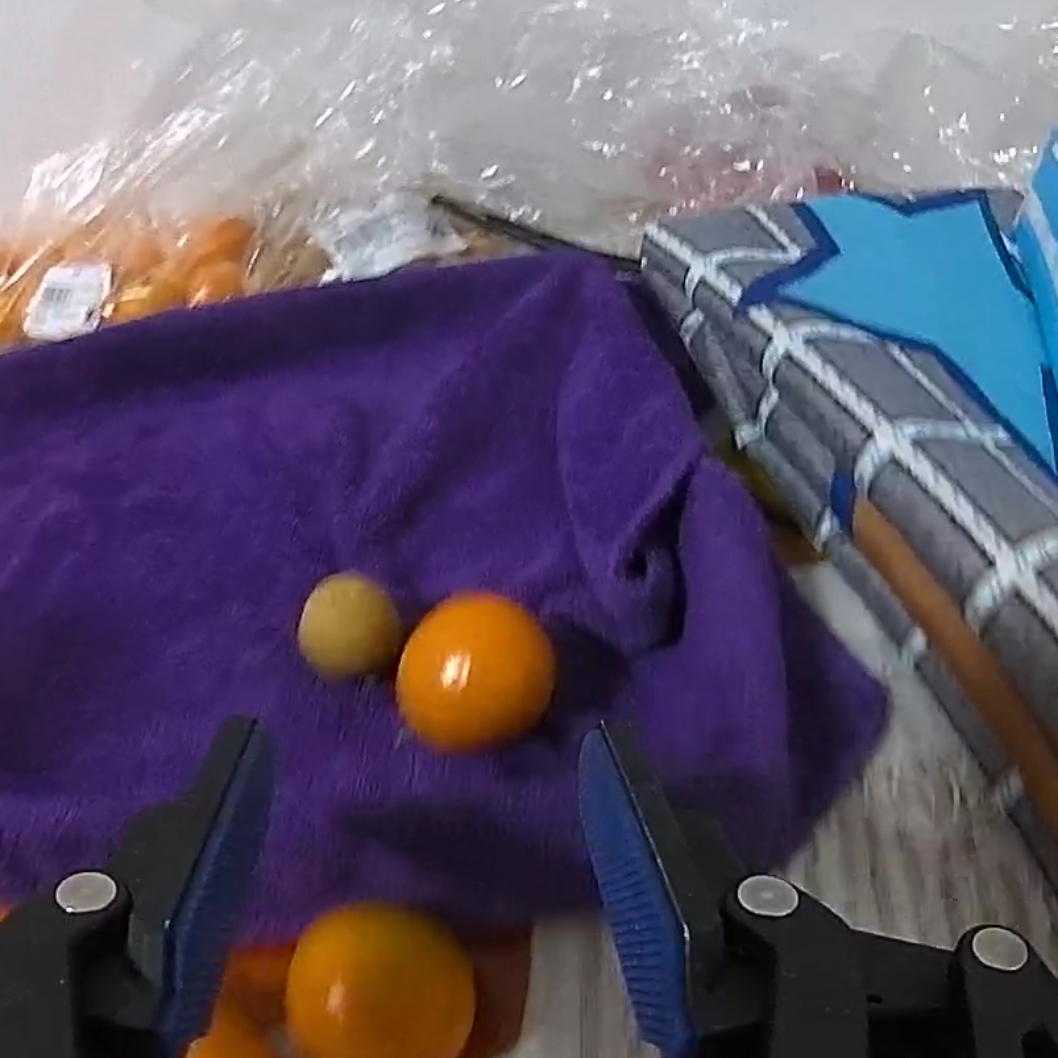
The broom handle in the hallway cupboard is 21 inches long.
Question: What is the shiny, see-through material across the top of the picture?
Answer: Clear plastic wrapping

Question: The yellow-green fruit at pixel (347, 626): how wide?
Answer: 2.5 centimetres.

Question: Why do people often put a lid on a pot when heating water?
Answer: A lid traps heat so the water boils faster.

Question: Can you tell how far the yellow-green fruit at pixel (347, 626) is from the camera?
Answer: 18.3 centimetres.

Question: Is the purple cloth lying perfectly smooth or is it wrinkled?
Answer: The purple cloth is wrinkled.

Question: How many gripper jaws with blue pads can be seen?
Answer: Two gripper jaws with blue pads can be seen.

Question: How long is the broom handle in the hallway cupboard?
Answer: The broom handle is 21 inches long.

